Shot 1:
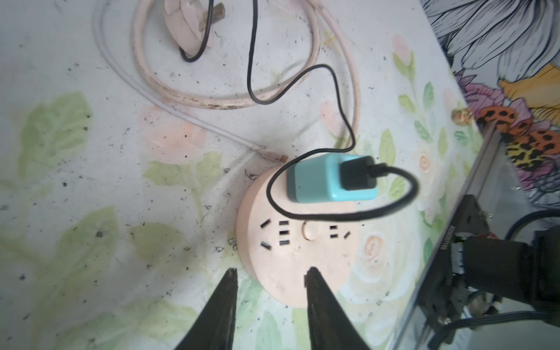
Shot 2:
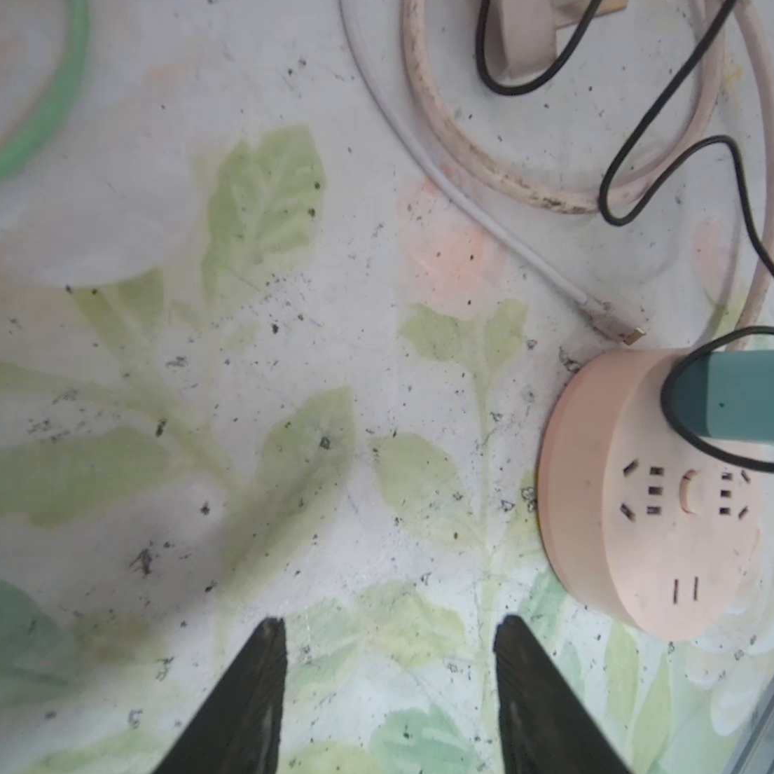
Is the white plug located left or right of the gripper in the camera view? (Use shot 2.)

right

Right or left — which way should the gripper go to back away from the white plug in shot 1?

right

